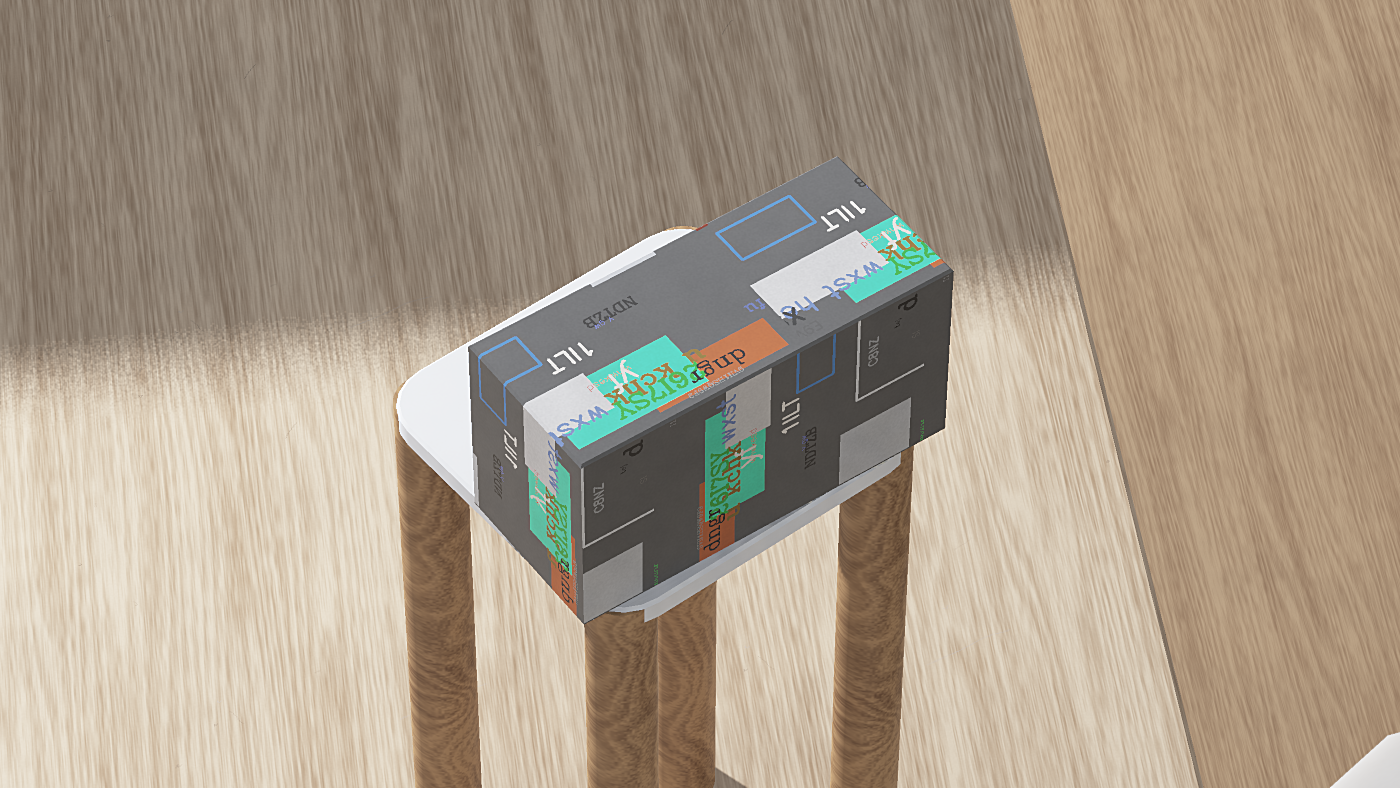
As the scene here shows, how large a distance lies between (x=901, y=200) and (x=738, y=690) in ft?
0.77

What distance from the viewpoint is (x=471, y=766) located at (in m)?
1.71

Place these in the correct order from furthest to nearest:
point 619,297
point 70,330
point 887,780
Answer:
point 70,330 > point 887,780 > point 619,297

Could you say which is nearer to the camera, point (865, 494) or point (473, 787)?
point (865, 494)

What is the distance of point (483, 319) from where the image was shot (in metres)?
1.96

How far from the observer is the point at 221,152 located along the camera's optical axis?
2013 mm

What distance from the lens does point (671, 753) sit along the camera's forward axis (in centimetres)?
179.7

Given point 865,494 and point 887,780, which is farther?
point 887,780

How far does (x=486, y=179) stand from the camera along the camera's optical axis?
78.91 inches

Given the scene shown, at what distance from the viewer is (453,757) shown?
170.2 cm

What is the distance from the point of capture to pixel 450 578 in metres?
1.64

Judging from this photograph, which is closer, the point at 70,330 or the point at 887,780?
the point at 887,780

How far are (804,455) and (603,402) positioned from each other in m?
0.07

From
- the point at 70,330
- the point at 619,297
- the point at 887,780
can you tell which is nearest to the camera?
the point at 619,297

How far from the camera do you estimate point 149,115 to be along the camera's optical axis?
79.74 inches

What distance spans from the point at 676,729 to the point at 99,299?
30.7cm

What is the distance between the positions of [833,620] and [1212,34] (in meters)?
1.48

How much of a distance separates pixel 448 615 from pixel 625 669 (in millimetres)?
107

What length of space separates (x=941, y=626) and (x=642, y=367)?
0.38m

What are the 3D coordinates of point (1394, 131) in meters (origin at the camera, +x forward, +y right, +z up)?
(3.240, 0.407, 0.154)

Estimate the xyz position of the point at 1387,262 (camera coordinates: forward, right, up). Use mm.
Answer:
(3171, 394, 75)

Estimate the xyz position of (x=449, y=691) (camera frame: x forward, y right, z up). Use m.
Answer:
(1.677, -0.076, -0.090)

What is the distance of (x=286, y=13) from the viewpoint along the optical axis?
2061mm
